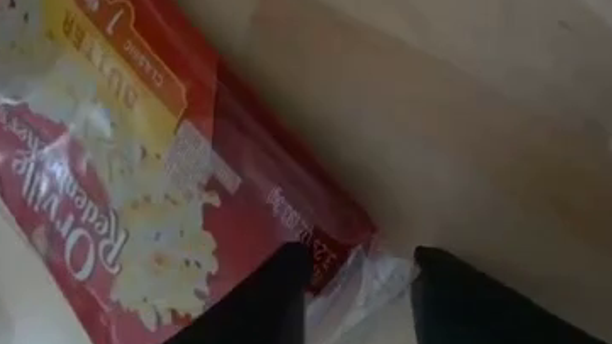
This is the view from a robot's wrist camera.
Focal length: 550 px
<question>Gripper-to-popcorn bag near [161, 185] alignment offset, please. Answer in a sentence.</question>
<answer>The move is 47 mm to the left and 8 mm up.</answer>
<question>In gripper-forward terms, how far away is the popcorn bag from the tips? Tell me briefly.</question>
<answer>26 mm in the pointing direction.</answer>
